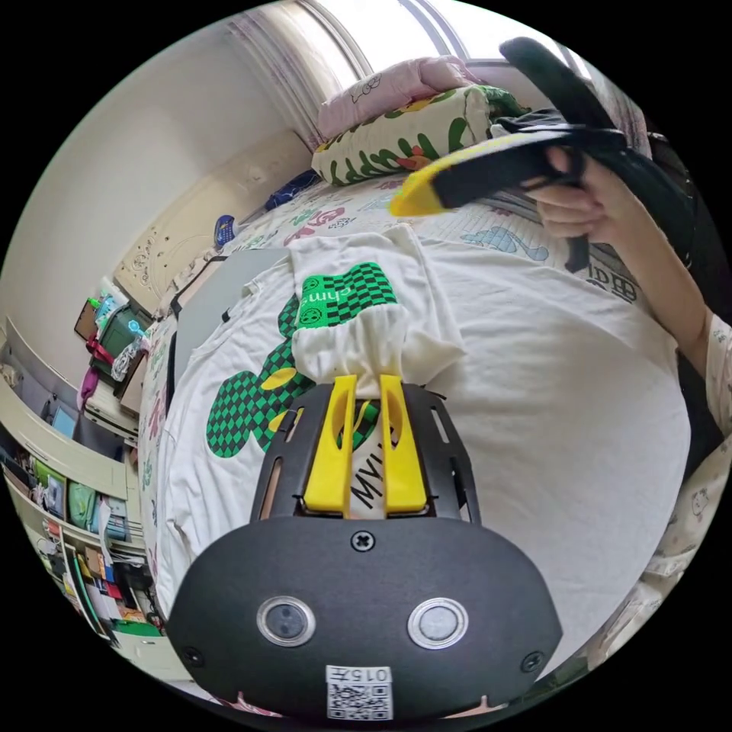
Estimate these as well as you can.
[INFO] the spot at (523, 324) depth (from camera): 0.244 meters
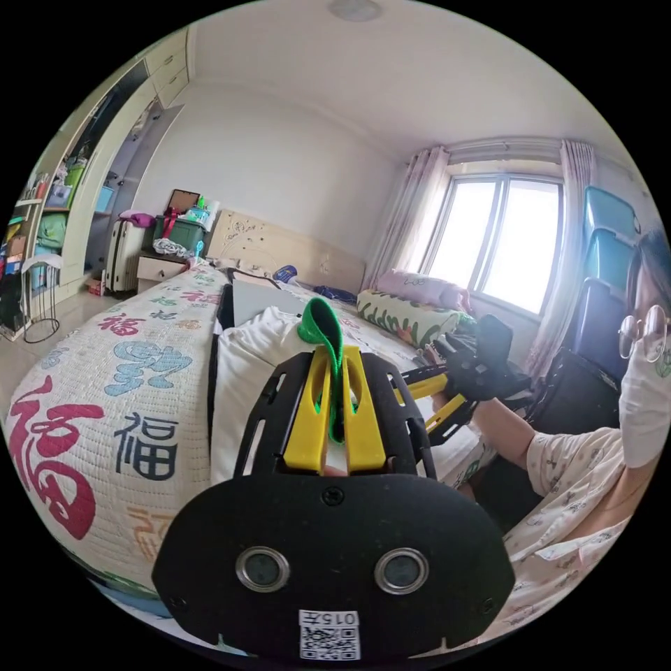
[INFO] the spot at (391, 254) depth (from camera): 3.095 meters
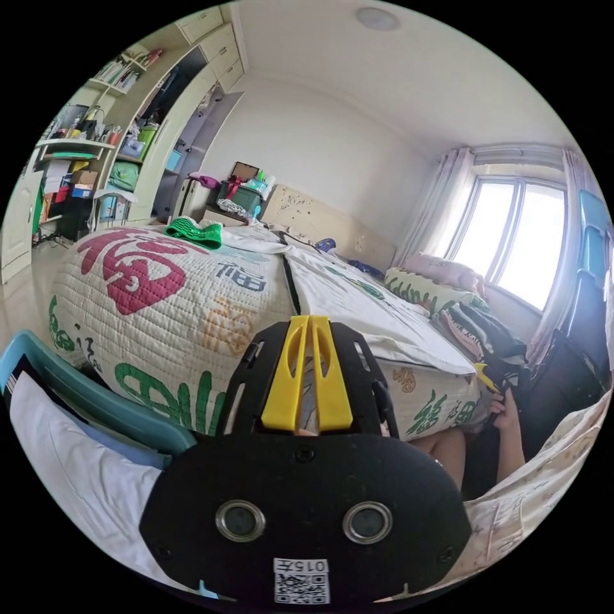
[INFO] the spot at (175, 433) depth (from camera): 0.302 meters
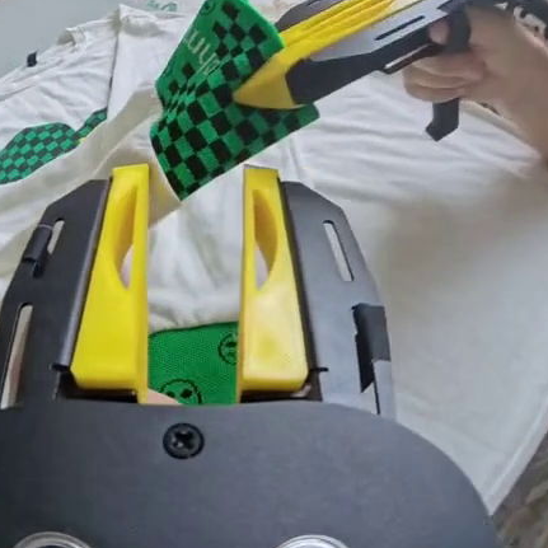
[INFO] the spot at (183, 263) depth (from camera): 0.360 meters
